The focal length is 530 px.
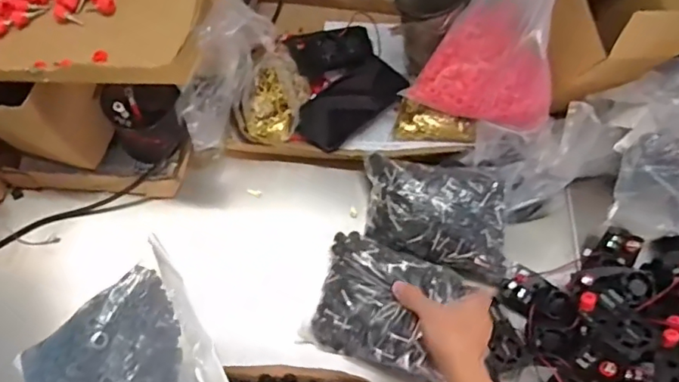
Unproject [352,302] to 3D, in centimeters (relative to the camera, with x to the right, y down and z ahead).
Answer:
(1.4, 13.5, 63.3)

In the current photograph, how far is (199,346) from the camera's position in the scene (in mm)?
425

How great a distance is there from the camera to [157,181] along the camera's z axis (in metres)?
0.680

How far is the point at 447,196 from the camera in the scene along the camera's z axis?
26.93 inches

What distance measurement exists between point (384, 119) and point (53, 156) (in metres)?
0.446

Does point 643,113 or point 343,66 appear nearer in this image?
point 643,113

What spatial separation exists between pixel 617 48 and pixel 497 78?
5.15 inches

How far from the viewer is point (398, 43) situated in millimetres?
816

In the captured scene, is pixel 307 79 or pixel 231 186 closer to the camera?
pixel 307 79

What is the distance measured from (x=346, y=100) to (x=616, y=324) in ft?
1.988

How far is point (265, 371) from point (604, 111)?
563 millimetres

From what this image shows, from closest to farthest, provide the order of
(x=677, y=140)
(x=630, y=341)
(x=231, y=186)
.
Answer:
(x=630, y=341) → (x=677, y=140) → (x=231, y=186)

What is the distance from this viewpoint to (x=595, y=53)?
2.258 feet

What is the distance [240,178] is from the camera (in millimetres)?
813

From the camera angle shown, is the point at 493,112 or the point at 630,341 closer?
the point at 630,341

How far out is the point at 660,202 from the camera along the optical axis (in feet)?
2.487

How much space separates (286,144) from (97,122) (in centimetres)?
24.6

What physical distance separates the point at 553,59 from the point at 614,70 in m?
0.073

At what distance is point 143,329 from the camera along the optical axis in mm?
445

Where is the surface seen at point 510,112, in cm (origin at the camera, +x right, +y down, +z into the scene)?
(21.2, -9.7, 71.9)

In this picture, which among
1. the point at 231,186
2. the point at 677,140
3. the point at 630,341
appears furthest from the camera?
the point at 231,186

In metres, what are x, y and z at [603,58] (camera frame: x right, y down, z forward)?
(0.304, -0.151, 0.681)

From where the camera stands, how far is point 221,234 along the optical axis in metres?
0.844
